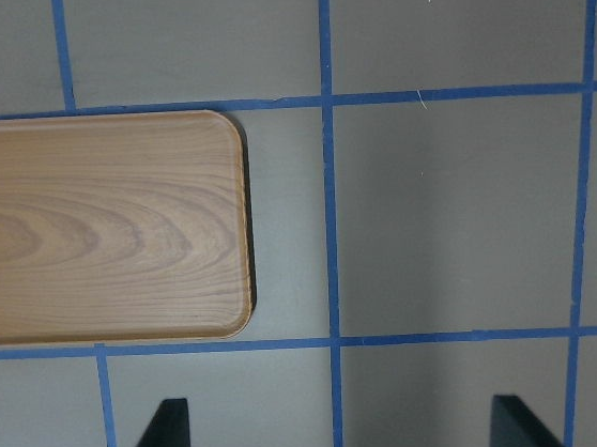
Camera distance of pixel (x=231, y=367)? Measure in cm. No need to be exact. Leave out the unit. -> 51
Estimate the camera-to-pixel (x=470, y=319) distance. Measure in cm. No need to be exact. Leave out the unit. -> 50
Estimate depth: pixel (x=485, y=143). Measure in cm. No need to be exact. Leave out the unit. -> 47
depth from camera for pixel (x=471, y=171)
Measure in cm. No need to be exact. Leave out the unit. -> 47
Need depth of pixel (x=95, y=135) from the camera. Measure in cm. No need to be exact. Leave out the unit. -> 47
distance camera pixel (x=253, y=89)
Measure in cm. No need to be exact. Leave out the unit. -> 46
